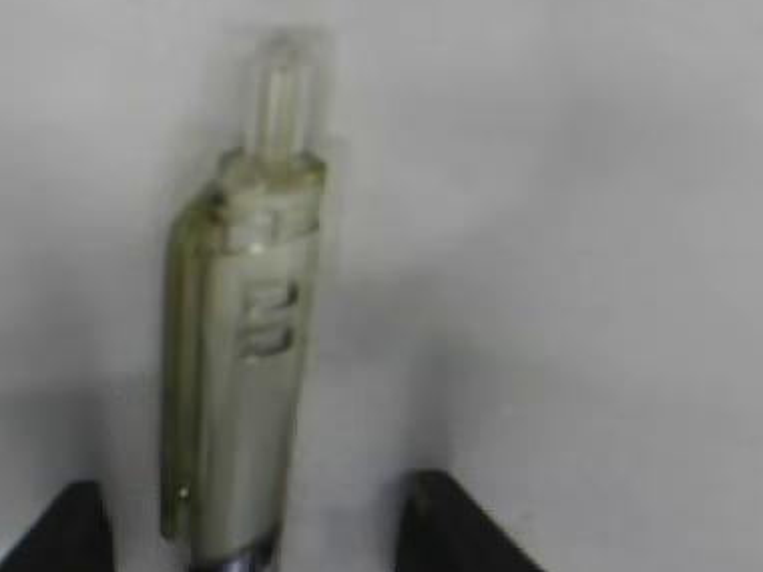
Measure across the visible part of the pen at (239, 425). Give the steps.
Real size ≈ 1.5 cm
Opposite edges: (162, 416), (293, 432)
Size in the image = √((293 − 162)² + (432 − 416)²) = 132 px
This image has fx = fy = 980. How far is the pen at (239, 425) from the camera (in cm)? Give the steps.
Depth = focal length × real size / size in the image = 980 × 1.5 / 132 = 11.1 cm
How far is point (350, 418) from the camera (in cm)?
11.2
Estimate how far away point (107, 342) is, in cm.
11.0
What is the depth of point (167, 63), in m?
0.097
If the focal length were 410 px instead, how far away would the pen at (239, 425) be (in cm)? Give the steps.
Depth = focal length × real size / size in the image = 410 × 1.5 / 132 = 4.7 cm
